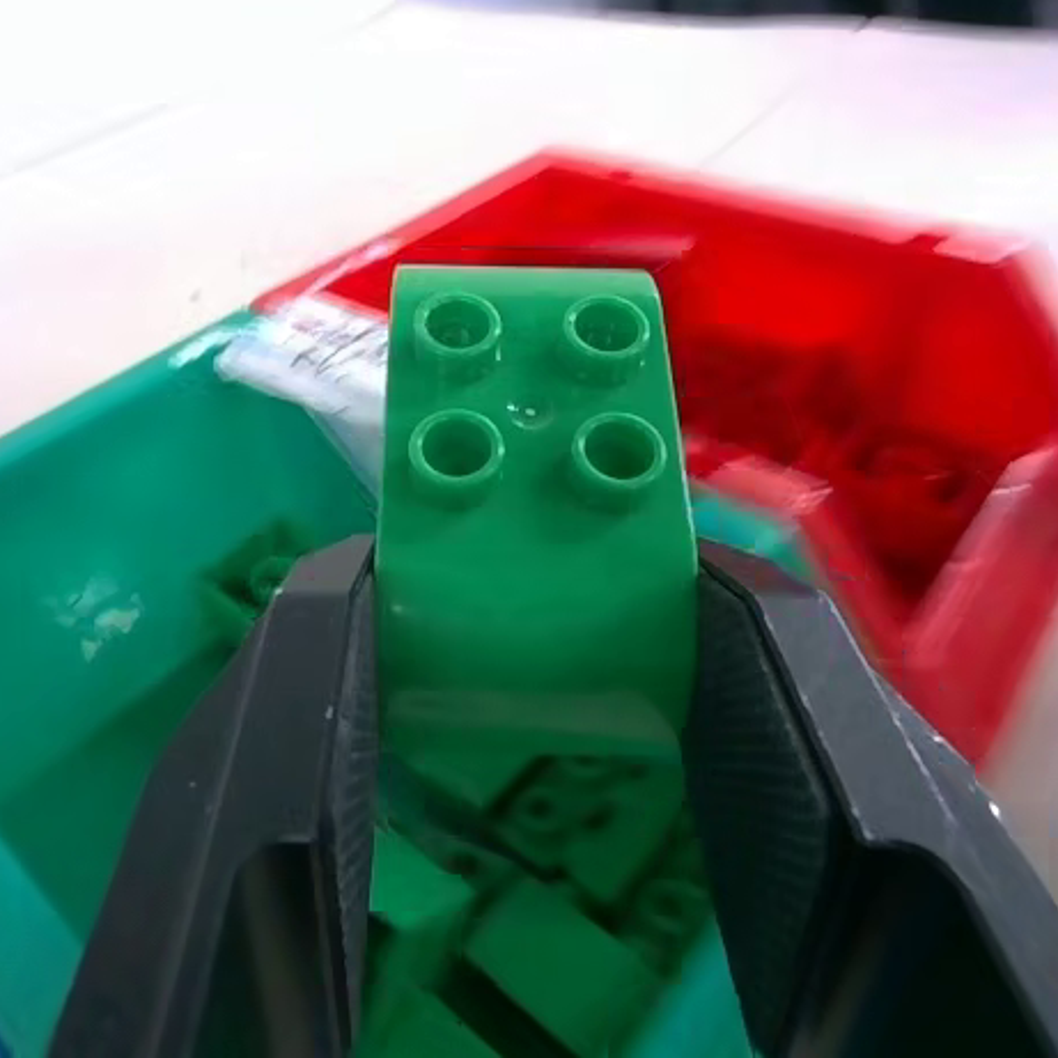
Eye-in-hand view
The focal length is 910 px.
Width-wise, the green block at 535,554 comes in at 3 cm.
